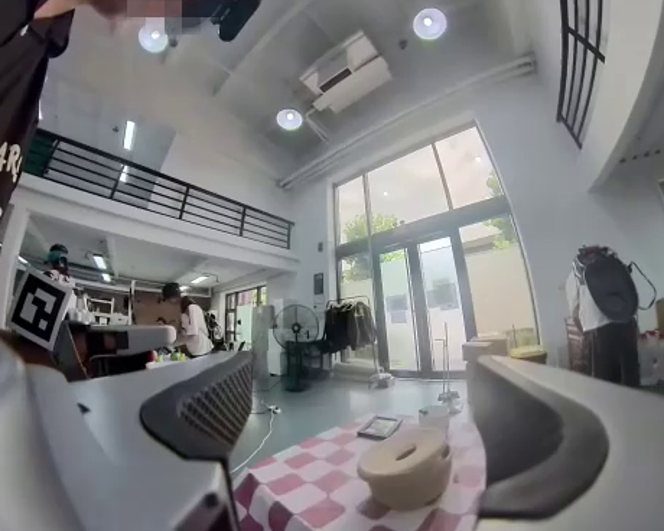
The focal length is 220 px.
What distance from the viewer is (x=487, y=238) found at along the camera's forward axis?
284.0cm

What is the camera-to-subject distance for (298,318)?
4.184m

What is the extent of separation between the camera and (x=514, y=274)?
8.201ft

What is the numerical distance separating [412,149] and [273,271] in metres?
4.403

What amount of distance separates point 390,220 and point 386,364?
2750 millimetres

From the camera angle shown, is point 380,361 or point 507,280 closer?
point 507,280

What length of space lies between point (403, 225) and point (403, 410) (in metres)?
2.968

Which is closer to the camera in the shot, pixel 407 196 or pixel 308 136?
pixel 407 196

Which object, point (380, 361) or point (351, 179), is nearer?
point (380, 361)

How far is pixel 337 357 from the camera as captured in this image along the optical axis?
14.037 feet

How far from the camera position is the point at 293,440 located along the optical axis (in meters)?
1.752

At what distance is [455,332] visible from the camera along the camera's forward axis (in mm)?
3007

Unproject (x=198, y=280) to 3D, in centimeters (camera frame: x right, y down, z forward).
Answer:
(-383.2, 46.2, 583.8)

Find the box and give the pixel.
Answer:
[406, 466]

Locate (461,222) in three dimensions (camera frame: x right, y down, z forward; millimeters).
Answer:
(2096, -685, 3124)

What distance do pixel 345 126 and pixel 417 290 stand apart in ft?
13.904

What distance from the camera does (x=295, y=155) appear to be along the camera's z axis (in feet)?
19.834

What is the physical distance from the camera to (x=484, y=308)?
9.013ft
